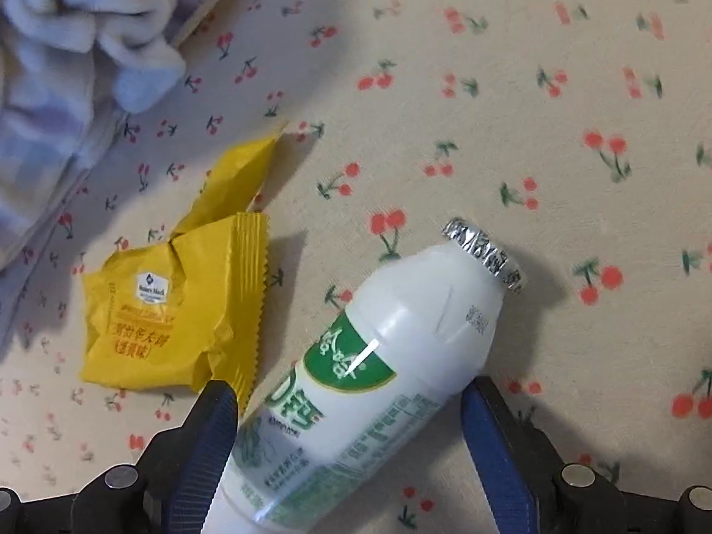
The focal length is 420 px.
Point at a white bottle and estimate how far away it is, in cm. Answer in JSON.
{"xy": [411, 340], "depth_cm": 8.9}
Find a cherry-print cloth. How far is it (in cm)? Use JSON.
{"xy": [587, 59], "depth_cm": 10.6}
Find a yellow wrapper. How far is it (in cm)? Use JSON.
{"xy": [173, 313], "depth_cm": 14.3}
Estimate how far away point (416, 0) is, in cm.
14.0
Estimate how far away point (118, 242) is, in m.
0.187
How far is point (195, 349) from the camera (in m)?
0.132
